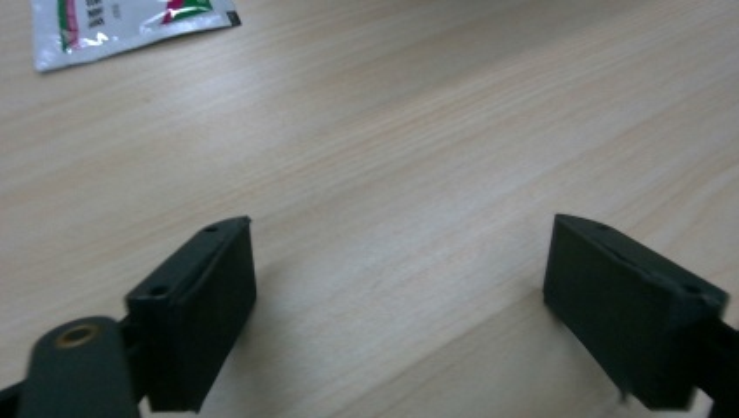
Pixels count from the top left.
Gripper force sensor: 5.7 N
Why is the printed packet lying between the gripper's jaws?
It isn't between the jaws; it's beyond them, at the top left of the view.
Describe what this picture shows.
A robot gripper's two open dark jaws are above a pale wood-grain surface, with a shiny printed packet partly in view at the top left.
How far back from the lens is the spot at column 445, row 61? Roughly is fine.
That's 16 cm.
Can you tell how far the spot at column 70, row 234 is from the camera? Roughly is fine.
Depth: 11 cm.
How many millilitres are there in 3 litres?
3000 millilitres
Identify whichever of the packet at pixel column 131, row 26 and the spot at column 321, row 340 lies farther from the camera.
That would be the packet at pixel column 131, row 26.
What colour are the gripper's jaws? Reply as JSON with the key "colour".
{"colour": "black"}
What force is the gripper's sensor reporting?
5.7 N
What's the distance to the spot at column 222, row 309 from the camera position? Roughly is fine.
Depth: 7 cm.
